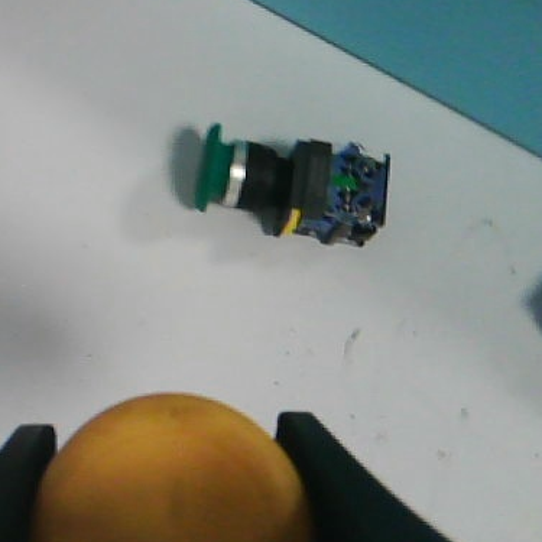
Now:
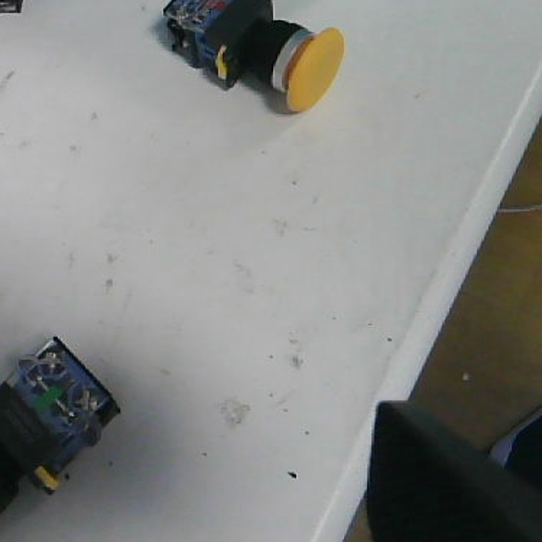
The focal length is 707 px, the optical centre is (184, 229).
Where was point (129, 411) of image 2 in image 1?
out of view
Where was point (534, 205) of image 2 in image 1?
out of view
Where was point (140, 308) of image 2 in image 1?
out of view
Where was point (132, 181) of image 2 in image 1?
[517, 515]
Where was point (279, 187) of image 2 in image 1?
out of view
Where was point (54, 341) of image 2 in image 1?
out of view
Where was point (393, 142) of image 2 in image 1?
out of view
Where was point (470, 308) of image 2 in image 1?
hidden
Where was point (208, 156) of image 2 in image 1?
out of view
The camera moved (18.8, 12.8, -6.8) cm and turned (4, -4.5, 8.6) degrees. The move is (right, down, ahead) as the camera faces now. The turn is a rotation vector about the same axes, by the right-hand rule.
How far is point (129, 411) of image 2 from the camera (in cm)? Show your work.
Match in image 1: out of view, so can't triangulate
Estimated depth ≈ 28.1 cm
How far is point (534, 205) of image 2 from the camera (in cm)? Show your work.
Match in image 1: out of view, so can't triangulate
Estimated depth ≈ 109.3 cm
